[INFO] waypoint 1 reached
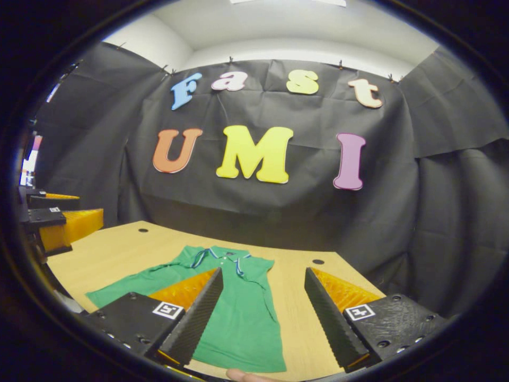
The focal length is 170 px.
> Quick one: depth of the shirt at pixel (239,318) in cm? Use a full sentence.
Measured from the camera, the shirt at pixel (239,318) is 27.3 cm away.
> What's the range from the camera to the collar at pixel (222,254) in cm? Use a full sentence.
Judging by eye, the collar at pixel (222,254) is 61.1 cm from the camera.
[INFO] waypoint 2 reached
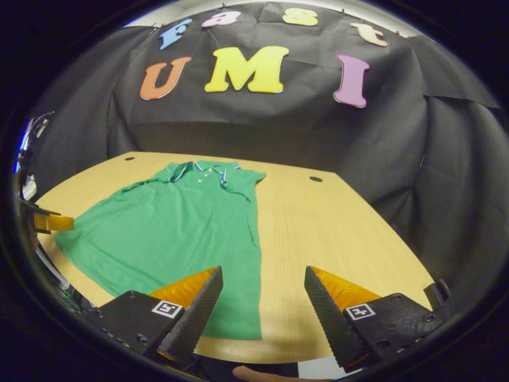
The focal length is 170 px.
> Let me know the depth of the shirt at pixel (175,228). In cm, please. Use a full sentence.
From where the picture was taken, the shirt at pixel (175,228) is about 28.2 cm away.
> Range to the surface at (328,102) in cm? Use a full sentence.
In camera coordinates, the surface at (328,102) has a depth of 56.1 cm.
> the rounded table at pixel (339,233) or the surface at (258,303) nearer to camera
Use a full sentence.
Out of the rounded table at pixel (339,233) and the surface at (258,303), closest to the camera is the surface at (258,303).
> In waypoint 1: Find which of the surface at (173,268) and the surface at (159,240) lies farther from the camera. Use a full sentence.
Given the surface at (173,268) and the surface at (159,240), the farther one from the lens is the surface at (159,240).
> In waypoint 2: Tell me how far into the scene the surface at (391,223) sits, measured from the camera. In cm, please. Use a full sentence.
The distance from the camera to the surface at (391,223) is 65.5 cm.
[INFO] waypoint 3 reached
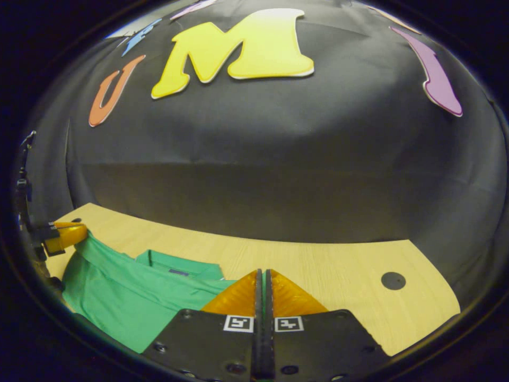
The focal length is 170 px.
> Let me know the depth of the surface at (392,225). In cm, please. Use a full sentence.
The camera is separated from the surface at (392,225) by 27.3 cm.
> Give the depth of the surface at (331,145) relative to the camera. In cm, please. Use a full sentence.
The camera sees the surface at (331,145) at a depth of 23.0 cm.
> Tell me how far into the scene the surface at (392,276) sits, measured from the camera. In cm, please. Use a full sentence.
The surface at (392,276) sits 19.3 cm from the camera.
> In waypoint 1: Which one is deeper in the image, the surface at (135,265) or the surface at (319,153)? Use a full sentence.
Checking the surface at (319,153) against the surface at (135,265), the farther from the camera turns out to be the surface at (319,153).
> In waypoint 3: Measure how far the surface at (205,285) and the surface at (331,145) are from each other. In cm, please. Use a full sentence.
The real-world distance between the surface at (205,285) and the surface at (331,145) is approximately 29.8 cm.
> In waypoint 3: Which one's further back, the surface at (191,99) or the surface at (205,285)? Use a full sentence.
Of the pair the surface at (191,99) and the surface at (205,285), the one farther out is the surface at (191,99).
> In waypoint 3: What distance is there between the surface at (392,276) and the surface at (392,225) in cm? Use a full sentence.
Measured point to point, the surface at (392,276) and the surface at (392,225) are 13.2 cm apart.
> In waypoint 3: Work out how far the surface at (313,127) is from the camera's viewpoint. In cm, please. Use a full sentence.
Along the camera's viewing axis, the surface at (313,127) is 22.6 cm out.
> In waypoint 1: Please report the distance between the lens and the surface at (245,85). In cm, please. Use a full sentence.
The distance between the lens and the surface at (245,85) is 87.7 cm.
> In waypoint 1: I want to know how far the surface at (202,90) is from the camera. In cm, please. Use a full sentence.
The camera depth at the surface at (202,90) is 91.2 cm.
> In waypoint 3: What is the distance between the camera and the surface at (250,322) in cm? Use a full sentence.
The distance from the camera to the surface at (250,322) comes out to 5.5 cm.
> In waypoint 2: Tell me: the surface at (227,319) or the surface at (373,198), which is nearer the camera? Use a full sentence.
Of the surface at (373,198) and the surface at (227,319), the one nearer the lens is the surface at (227,319).
